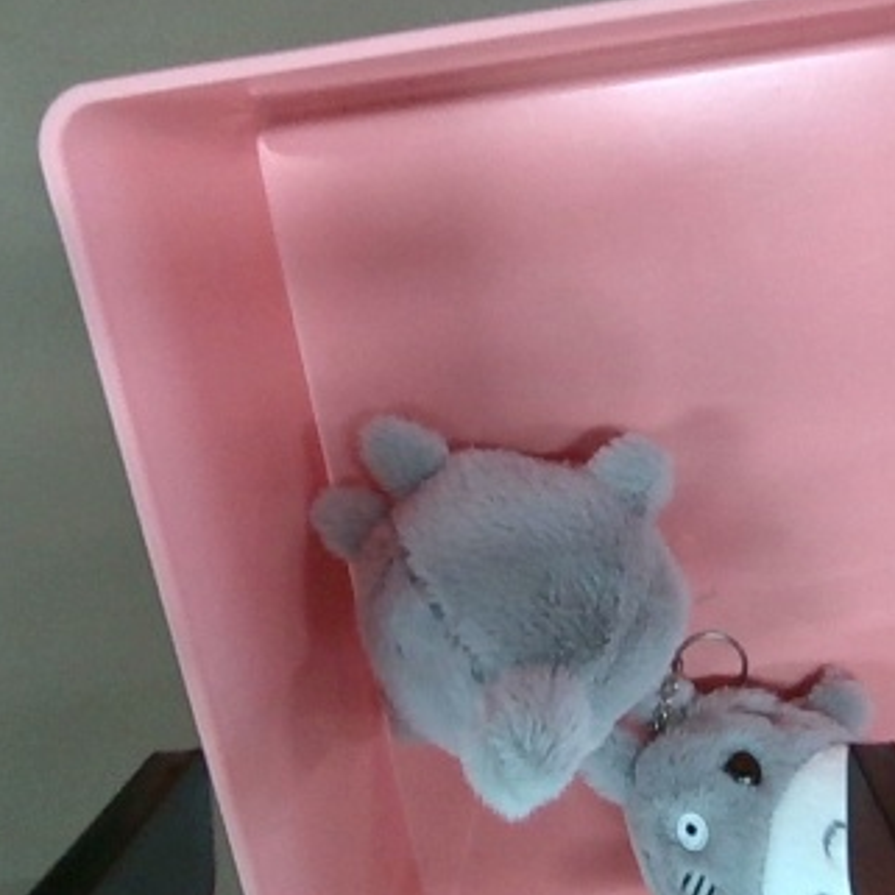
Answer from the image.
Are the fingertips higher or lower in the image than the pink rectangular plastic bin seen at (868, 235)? lower
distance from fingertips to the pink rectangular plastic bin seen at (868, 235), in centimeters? roughly 20.3 centimeters
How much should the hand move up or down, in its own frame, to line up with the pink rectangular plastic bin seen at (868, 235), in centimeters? up by 8.2 centimeters
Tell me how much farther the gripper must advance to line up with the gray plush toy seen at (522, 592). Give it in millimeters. roughly 114 millimeters
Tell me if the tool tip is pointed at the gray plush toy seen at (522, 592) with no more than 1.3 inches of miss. yep
